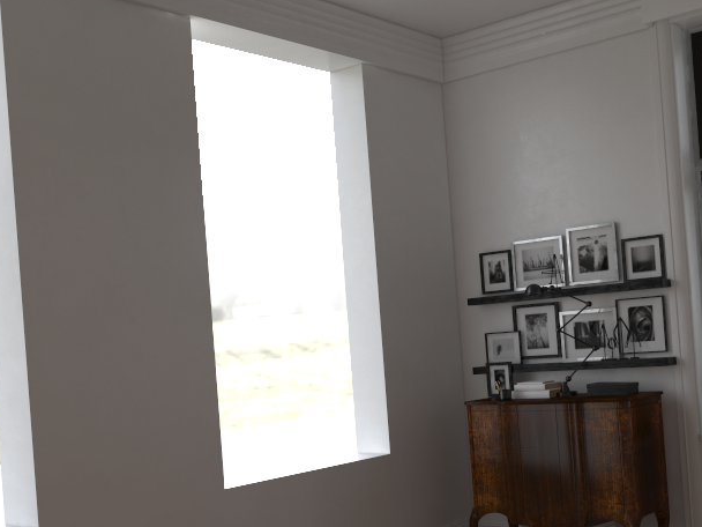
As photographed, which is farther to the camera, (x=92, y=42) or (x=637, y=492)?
(x=637, y=492)

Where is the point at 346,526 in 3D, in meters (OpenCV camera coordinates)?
(-0.03, 1.75, 6.73)

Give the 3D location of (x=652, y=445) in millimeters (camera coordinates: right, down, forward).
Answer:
(1995, 1203, 6762)

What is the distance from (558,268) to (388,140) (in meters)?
1.54

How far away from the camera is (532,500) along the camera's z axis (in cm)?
683

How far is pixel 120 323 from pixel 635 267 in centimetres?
361

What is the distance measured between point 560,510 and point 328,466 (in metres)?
1.56

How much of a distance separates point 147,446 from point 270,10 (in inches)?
114

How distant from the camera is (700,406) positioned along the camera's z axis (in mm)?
6864

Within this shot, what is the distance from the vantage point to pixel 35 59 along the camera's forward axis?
5.24 m

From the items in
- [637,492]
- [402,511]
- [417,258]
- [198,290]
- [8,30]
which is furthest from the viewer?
[417,258]

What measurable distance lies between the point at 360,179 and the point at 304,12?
1226mm

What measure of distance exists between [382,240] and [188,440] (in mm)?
2319

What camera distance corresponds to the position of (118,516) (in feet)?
17.4

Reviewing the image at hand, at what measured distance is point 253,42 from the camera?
22.0 ft

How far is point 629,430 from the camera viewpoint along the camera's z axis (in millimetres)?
6519

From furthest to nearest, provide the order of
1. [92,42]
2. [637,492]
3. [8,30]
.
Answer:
[637,492], [92,42], [8,30]

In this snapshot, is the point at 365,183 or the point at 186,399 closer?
the point at 186,399

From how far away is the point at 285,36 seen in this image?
6.72m

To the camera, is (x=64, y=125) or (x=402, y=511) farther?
(x=402, y=511)

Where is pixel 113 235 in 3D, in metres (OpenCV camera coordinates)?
(-1.28, -0.15, 5.50)

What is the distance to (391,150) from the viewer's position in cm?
758

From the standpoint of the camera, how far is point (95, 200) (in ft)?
17.8
